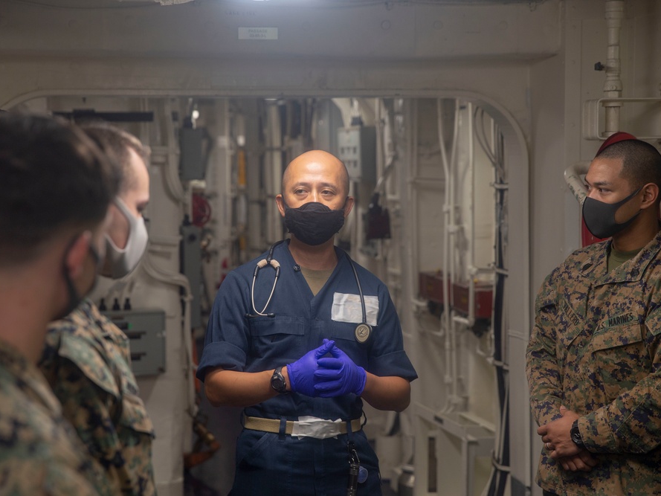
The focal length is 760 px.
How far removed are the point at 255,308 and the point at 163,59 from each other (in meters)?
1.53

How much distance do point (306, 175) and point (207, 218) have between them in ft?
12.8

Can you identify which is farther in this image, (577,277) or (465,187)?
(465,187)

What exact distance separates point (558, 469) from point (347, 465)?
0.72 m

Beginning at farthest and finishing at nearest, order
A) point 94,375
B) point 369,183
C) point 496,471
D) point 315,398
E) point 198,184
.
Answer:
1. point 198,184
2. point 369,183
3. point 496,471
4. point 315,398
5. point 94,375

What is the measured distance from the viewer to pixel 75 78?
11.0 feet

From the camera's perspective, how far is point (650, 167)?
2.52 meters

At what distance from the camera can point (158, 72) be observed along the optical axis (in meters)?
3.40

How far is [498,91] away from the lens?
11.9ft

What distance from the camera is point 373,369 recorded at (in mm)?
2448

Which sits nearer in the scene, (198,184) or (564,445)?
(564,445)

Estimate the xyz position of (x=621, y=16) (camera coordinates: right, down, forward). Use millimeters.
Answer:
(1203, -957, 3185)

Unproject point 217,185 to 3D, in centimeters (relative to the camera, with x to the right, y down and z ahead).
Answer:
(-162, -90, 1093)

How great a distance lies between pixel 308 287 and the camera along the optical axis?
2478 millimetres

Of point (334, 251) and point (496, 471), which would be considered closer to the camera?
point (334, 251)

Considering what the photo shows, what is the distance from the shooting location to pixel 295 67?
3.48 metres

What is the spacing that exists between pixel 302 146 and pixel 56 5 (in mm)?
5194

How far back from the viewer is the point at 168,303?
4.82 m

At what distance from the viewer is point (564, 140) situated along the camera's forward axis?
3397 millimetres

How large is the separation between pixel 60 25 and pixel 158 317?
80.0 inches

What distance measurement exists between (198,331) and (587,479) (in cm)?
725

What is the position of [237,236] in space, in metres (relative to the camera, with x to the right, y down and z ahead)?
(-1.38, -0.18, 11.36)

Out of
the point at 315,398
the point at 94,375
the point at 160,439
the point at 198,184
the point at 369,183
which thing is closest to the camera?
the point at 94,375
